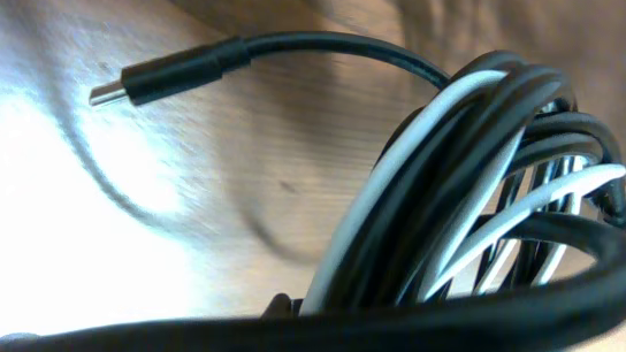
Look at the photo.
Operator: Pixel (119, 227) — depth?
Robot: I'd say 13 cm.
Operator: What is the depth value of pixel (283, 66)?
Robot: 12 cm or so.
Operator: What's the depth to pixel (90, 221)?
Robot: Close to 12 cm.
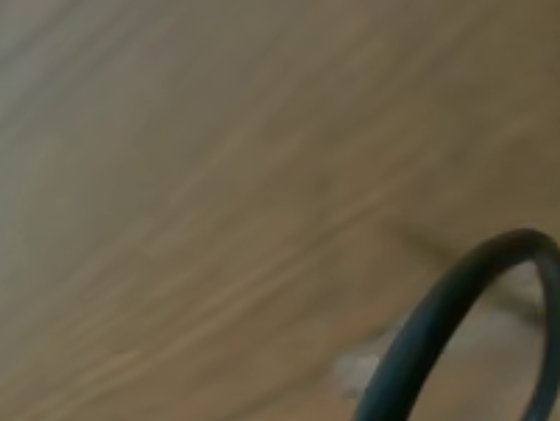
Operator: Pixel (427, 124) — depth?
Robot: I'd say 25 cm.
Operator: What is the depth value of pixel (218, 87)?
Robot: 31 cm or so.
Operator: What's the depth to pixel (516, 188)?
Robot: Close to 23 cm.
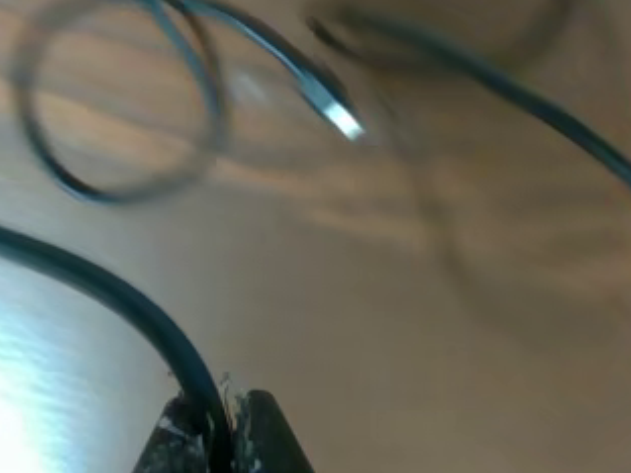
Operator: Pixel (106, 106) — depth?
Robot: I'd say 25 cm.
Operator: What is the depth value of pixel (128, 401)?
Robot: 26 cm or so.
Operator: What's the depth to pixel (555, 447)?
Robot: Close to 31 cm.
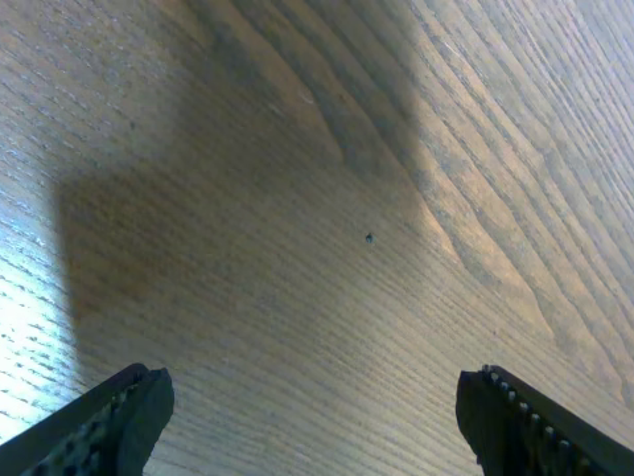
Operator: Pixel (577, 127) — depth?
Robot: I'd say 22 cm.
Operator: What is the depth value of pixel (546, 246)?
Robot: 22 cm or so.
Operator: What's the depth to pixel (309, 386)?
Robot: Close to 17 cm.
